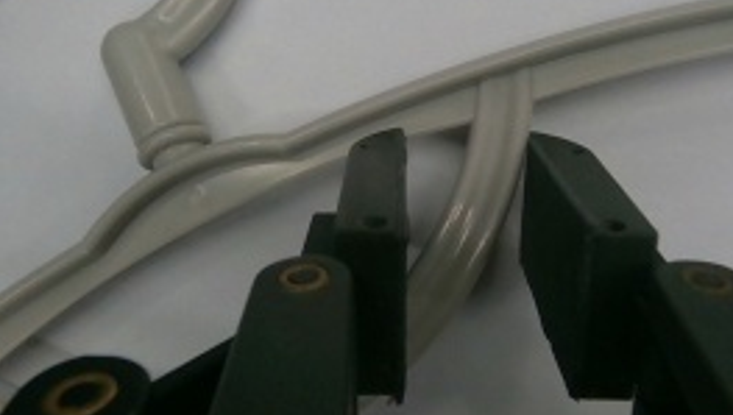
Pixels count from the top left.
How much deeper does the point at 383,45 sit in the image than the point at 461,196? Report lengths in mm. 25
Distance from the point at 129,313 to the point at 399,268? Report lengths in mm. 69
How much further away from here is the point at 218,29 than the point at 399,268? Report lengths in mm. 48
